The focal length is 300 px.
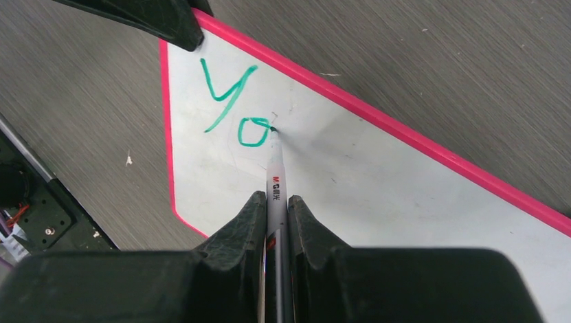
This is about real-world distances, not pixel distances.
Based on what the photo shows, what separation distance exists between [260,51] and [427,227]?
0.468 ft

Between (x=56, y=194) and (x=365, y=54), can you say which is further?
(x=56, y=194)

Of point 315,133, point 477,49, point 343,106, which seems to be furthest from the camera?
point 477,49

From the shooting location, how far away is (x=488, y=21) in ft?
1.150

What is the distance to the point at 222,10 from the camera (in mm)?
385

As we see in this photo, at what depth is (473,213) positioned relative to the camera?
0.160m

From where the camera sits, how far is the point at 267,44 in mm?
380

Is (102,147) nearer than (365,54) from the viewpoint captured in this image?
No

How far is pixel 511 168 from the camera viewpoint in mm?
353

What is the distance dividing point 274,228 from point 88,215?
41.2cm

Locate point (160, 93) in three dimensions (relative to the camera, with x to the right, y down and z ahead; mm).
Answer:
(-168, -91, 398)

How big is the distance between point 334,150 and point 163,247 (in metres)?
0.327

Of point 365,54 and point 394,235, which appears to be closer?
point 394,235

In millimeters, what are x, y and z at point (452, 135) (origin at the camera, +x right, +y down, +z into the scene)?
(202, -31, 359)

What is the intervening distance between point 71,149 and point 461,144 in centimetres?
51.9

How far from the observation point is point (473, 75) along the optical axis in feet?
1.162

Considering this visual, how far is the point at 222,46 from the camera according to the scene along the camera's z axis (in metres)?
0.160

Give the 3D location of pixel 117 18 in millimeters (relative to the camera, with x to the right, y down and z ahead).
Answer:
(-84, -72, 148)

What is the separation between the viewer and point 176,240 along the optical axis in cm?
40.2

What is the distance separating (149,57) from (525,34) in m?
0.466

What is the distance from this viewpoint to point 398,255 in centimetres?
3.4

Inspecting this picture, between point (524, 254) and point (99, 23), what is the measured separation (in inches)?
20.30

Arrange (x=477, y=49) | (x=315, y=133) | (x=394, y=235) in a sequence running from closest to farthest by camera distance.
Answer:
(x=315, y=133) → (x=394, y=235) → (x=477, y=49)
